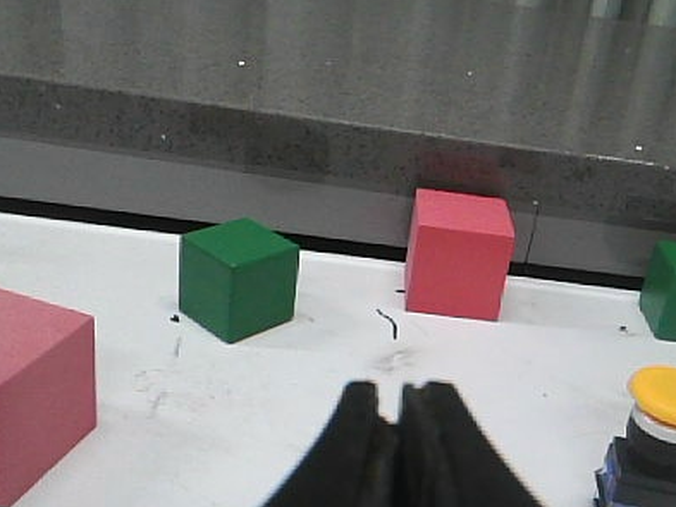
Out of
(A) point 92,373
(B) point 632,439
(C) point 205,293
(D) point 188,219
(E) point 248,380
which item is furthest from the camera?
(D) point 188,219

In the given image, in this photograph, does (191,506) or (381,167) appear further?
(381,167)

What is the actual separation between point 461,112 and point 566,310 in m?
0.161

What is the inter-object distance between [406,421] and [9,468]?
0.270 m

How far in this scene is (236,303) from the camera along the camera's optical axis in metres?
0.462

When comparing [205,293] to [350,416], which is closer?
[350,416]

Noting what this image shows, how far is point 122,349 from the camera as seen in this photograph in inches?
18.05

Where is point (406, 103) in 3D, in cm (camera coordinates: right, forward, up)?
(5.0, 60.5, 10.8)

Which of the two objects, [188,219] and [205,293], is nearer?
[205,293]

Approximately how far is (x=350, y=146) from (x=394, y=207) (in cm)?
5.2

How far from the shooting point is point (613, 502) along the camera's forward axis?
34.7 cm

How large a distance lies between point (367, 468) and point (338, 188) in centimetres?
47.9

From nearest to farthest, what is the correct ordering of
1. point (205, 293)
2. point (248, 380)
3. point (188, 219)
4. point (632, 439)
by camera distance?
point (632, 439) < point (248, 380) < point (205, 293) < point (188, 219)

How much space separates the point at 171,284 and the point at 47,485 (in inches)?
7.13

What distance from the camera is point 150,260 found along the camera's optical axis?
55.2 cm

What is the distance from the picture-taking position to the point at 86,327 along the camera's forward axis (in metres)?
0.371

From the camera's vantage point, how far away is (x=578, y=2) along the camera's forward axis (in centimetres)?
112.7

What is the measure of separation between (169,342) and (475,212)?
0.200 m

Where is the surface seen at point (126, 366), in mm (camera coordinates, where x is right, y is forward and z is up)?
(-108, 444, -58)

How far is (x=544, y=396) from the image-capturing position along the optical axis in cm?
45.5

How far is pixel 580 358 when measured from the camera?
49.3cm

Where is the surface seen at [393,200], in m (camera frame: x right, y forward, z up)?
(0.037, 0.571, 0.036)

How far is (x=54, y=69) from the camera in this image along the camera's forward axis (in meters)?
0.577
